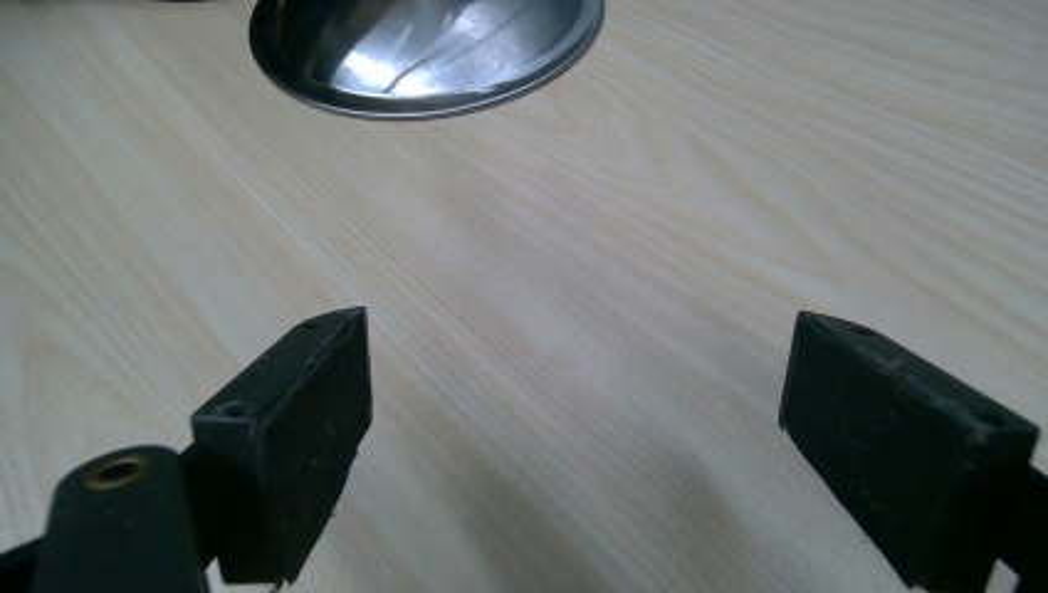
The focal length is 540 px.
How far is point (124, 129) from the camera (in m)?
0.194
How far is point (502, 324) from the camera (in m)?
0.146
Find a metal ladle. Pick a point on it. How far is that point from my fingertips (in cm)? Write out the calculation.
Where the fingertips would meet: pixel (565, 327), depth ≈ 11.2 cm
Metal ladle: pixel (376, 58), depth ≈ 20.4 cm
Ahead = object depth − fingertip depth = 20.4 − 11.2 = 9.2 cm
Right of the fingertips ≈ -6.5 cm
Down from the fingertips ≈ -9.7 cm
Total distance = √(ahead² + right² + down²) = √(9.2² + (-6.5)² + (-9.7)²) = 14.9 cm
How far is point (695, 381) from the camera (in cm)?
13.6
